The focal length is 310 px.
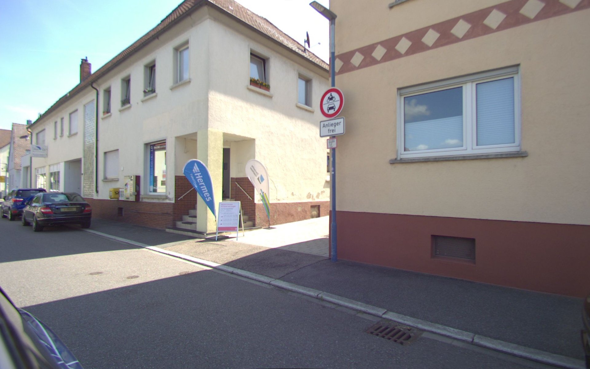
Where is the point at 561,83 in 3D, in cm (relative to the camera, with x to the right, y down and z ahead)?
(366, -131, 414)

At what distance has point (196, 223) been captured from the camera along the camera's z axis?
9.67 m

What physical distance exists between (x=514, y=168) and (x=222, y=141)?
7.72m

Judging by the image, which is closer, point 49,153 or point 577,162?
point 577,162

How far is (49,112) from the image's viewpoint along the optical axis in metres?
24.9

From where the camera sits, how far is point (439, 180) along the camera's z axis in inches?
201

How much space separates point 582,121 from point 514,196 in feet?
3.97

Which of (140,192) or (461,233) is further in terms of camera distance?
(140,192)

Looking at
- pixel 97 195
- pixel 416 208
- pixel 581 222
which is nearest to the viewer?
pixel 581 222

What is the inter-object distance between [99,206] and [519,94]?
17.0 meters

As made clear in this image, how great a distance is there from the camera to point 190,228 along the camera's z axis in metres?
10.1

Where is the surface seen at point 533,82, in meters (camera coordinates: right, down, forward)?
(3.46, -1.39, 4.36)

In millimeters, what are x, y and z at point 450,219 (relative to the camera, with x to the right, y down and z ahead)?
(2604, 564, 4973)

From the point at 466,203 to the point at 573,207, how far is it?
1244 mm

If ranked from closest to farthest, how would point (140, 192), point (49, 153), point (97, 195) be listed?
1. point (140, 192)
2. point (97, 195)
3. point (49, 153)

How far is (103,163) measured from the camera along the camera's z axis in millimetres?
15455

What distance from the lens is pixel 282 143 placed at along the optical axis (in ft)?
40.0

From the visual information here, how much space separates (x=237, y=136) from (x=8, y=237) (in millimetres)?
8006

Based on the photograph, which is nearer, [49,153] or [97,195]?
[97,195]

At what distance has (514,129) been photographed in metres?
4.61

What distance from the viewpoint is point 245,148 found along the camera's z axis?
1132cm

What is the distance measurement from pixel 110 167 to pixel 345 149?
11813mm

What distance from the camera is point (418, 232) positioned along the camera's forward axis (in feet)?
17.2
